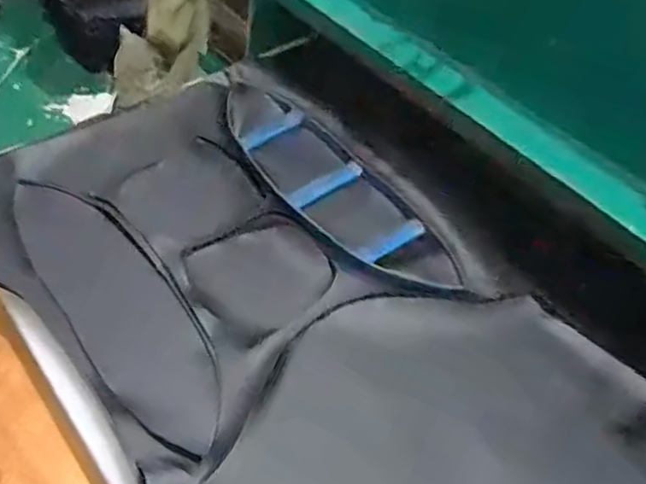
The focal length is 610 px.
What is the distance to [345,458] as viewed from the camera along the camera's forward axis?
0.583m

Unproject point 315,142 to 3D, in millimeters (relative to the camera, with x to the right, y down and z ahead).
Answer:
(-14, -108, 730)

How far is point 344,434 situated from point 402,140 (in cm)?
31.9

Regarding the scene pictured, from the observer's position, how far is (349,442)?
0.588m

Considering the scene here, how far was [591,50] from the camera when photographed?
598 millimetres

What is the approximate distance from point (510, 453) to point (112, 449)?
33.5 cm

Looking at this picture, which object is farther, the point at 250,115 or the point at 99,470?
the point at 250,115

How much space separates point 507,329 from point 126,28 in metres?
2.021

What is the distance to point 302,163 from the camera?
2.288ft

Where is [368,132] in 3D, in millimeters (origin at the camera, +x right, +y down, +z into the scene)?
(43, -116, 733)

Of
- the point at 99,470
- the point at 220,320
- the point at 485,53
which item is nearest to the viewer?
the point at 99,470

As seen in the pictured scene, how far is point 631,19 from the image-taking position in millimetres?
576

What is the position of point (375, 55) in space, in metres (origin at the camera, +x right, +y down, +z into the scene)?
(0.046, -0.192, 0.714)

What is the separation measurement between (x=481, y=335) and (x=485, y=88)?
23.3 cm

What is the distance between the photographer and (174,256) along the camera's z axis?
1.893 feet

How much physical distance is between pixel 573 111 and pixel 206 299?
355mm

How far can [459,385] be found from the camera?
1.907 feet

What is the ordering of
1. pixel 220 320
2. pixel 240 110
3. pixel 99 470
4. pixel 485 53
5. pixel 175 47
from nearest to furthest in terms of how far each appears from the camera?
pixel 99 470 < pixel 220 320 < pixel 485 53 < pixel 240 110 < pixel 175 47

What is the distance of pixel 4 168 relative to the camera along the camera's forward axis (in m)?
0.622

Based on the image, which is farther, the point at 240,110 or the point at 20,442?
the point at 240,110

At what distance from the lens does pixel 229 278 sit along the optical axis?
575mm

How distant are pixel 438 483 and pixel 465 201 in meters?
0.281

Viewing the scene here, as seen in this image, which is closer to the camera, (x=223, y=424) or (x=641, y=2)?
(x=223, y=424)
